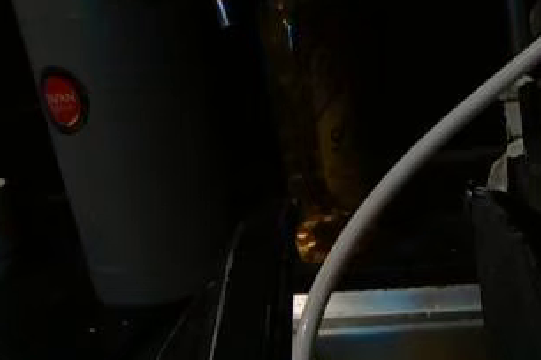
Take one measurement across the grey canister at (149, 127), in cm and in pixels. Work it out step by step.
Actual size: about 12.2 cm
Edge pixels: (56, 152), (222, 108)
Apparent size = sqrt((222 - 56)^2 + (152 - 108)^2) = 172 px
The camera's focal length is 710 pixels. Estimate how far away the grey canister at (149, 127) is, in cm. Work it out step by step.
Depth = focal length * actual size / apparent size = 710 * 12.2 / 172 = 50.4 cm
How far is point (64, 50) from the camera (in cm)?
48.1
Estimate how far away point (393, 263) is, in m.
0.538
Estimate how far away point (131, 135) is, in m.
0.492
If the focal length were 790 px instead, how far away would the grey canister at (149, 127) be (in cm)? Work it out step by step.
Depth = focal length * actual size / apparent size = 790 * 12.2 / 172 = 56.0 cm
